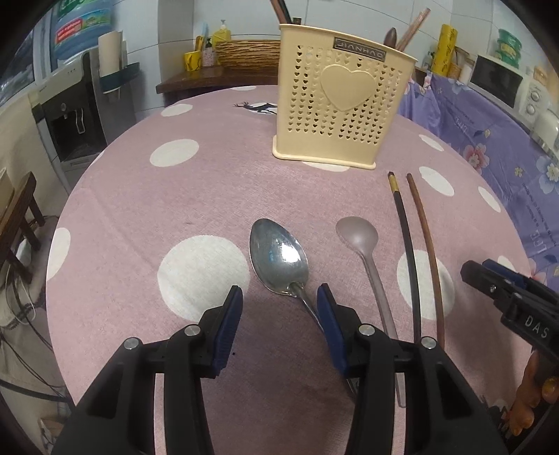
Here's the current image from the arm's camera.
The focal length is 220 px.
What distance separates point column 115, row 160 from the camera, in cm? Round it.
23 cm
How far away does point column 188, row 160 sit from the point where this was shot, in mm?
230 mm
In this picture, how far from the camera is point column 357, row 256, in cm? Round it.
16 cm
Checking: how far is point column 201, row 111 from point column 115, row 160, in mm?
189 mm
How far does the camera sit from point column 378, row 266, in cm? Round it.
16 cm
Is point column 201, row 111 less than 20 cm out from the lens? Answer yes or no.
no
